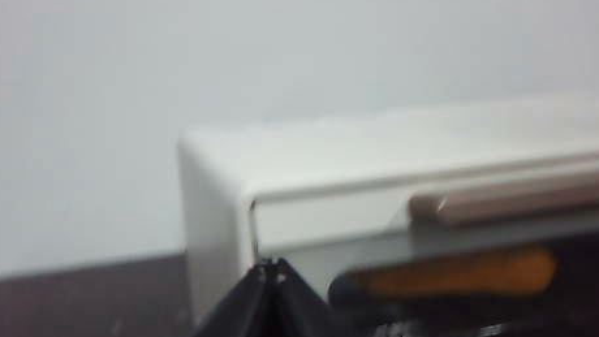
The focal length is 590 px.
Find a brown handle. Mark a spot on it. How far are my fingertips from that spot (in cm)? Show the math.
Where the fingertips would meet: at (276, 301), depth ≈ 12.3 cm
Brown handle: at (474, 204), depth ≈ 27.6 cm
Ahead = object depth - fingertip depth = 27.6 - 12.3 = 15.3 cm
Right of the fingertips ≈ 9.4 cm
Down from the fingertips ≈ -0.8 cm
Total distance = sqrt(ahead^2 + right^2 + down^2) = sqrt(15.3^2 + 9.4^2 + (-0.8)^2) = 18.0 cm
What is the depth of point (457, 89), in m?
0.839
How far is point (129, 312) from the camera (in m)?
0.611
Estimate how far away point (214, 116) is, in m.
0.769
